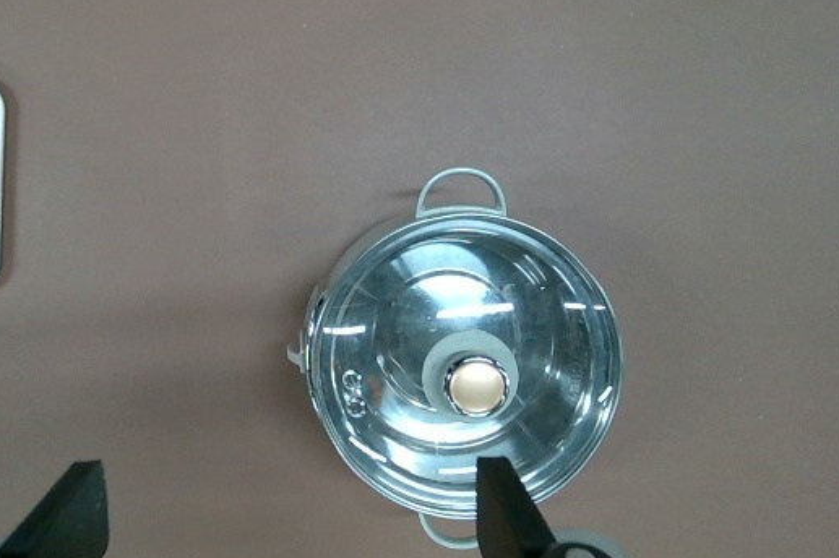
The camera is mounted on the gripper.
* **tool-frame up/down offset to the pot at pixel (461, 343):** 48 mm down
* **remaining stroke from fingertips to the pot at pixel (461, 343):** 288 mm
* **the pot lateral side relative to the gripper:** right
